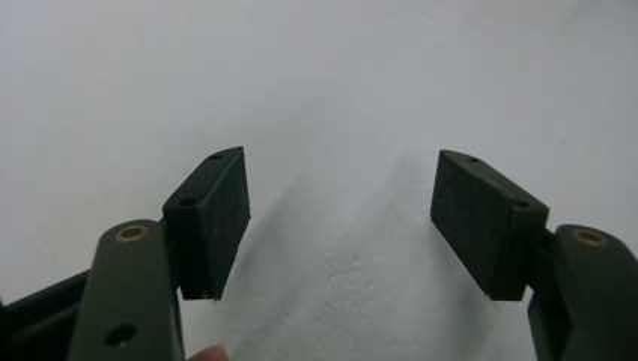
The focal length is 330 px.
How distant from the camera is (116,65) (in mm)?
162

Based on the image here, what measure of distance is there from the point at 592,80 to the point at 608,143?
0.030 m

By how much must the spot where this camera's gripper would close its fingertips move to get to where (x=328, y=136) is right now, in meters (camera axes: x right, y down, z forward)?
(-0.001, -0.013, 0.023)

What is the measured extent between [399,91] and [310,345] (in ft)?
0.335

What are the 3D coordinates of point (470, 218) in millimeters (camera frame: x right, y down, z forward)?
(37, 9, 79)

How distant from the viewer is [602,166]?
113 mm

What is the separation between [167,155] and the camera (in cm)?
13.4

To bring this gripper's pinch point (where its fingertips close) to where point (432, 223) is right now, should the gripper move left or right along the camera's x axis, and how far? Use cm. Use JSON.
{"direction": "right", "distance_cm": 3.4}

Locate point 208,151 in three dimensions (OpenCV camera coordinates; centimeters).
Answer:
(-4.5, -1.2, 13.3)

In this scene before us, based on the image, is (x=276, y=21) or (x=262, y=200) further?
(x=276, y=21)

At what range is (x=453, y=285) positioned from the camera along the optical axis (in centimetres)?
10.1

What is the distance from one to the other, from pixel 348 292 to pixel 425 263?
26mm

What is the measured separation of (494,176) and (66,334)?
9.5 cm

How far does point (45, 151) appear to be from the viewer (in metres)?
0.142

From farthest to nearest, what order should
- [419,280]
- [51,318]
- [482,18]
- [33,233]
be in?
[482,18] > [33,233] > [419,280] > [51,318]

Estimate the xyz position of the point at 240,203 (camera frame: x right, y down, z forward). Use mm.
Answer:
(-23, 7, 96)

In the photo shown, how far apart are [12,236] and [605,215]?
211mm

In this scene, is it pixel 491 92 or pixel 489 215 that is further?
pixel 491 92

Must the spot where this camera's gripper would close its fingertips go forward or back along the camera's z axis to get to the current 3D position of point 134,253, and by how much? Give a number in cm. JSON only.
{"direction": "back", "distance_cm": 4.2}

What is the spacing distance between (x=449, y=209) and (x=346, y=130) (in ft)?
0.181

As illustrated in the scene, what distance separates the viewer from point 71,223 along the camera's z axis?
4.89 inches

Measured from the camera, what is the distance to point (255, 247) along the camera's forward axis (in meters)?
0.113

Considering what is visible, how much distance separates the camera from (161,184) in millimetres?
128

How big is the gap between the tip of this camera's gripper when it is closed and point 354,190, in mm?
16

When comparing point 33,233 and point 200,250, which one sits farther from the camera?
point 33,233

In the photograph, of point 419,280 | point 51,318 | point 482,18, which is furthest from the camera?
point 482,18

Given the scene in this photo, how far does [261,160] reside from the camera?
0.129 metres
